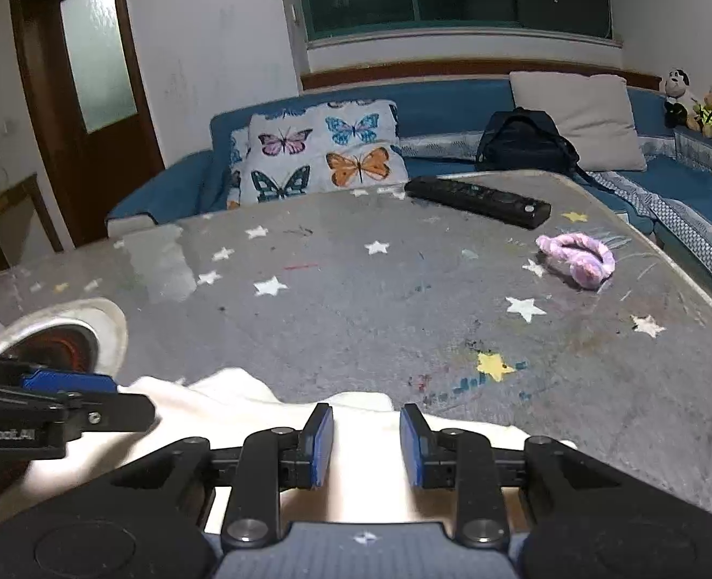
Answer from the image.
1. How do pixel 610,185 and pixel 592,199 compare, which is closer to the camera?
pixel 592,199
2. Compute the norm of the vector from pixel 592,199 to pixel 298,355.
approx. 0.357m
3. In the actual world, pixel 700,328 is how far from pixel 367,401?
approx. 0.228m
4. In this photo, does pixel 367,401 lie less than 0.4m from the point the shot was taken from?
yes
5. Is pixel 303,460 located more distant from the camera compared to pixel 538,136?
no
